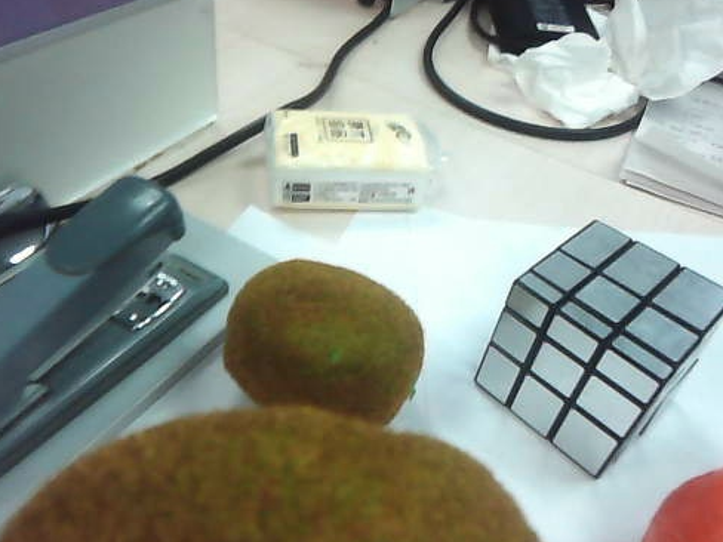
Is the distance from the camera to point 300,330 greater than the distance to point 668,162?
Answer: no
How far is it from point 676,30 over to the grey stapler at 37,344? Answer in a sentence.
Answer: I get 44.0cm.
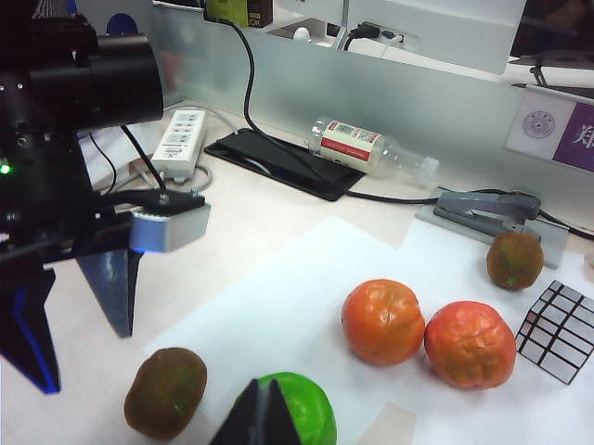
Is the distance from the camera to the power strip at 181,130 greater than the distance to the grey stapler at 483,209?
Answer: yes
How far is it from point 445,392 over to the grey stapler at 483,209? Answer in a sentence.
Answer: I get 26.1cm.
